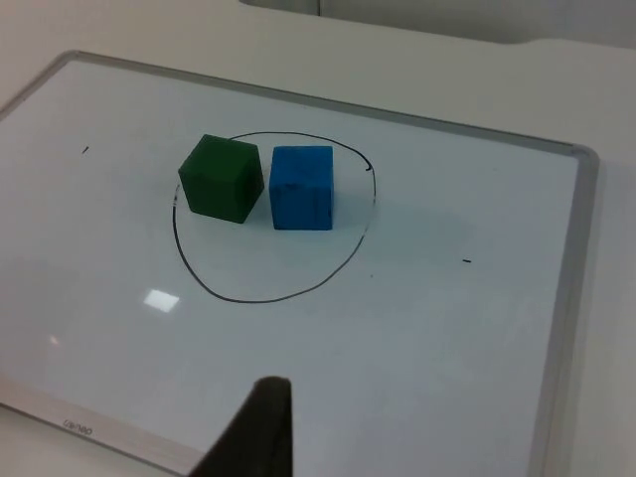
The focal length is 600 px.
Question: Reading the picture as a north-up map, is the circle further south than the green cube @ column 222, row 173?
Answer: Yes

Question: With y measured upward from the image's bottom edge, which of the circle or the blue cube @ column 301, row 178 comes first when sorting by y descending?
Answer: The blue cube

